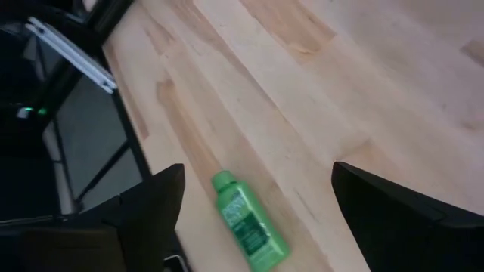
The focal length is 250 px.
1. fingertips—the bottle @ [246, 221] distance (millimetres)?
Looks like 124 mm.
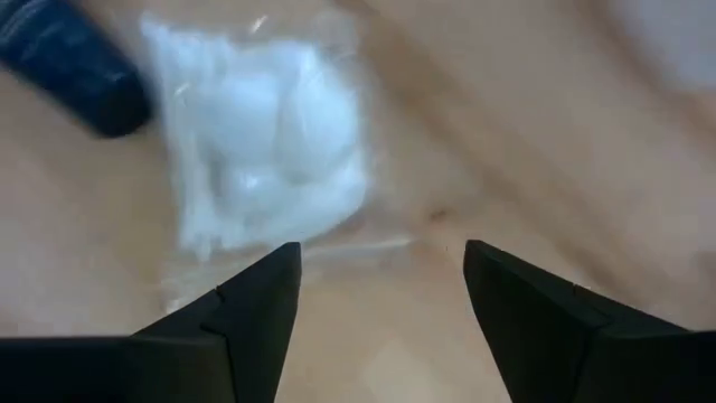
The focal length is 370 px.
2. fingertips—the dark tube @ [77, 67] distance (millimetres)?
Looks like 128 mm.
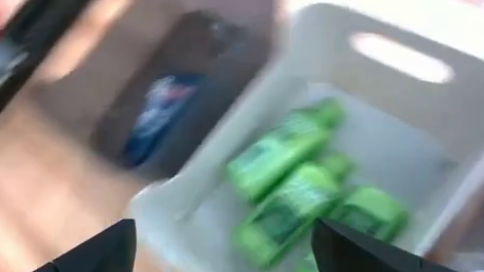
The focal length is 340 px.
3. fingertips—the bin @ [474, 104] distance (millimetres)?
Looks like 172 mm.
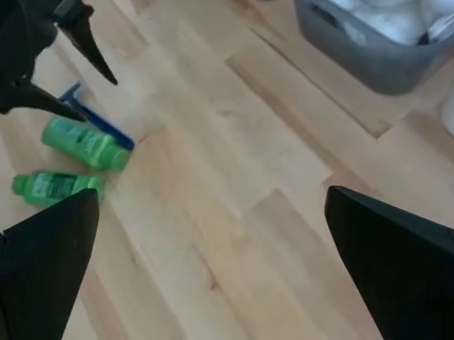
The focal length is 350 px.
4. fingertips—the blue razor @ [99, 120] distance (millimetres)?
Looks like 287 mm.
